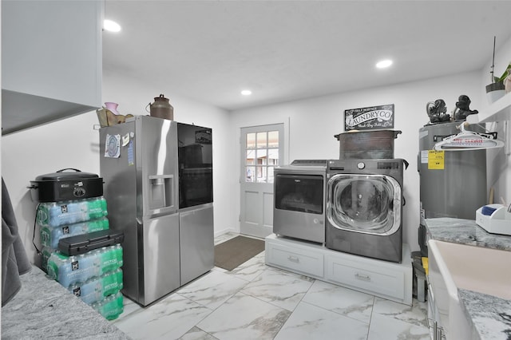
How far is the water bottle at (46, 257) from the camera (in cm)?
189.7
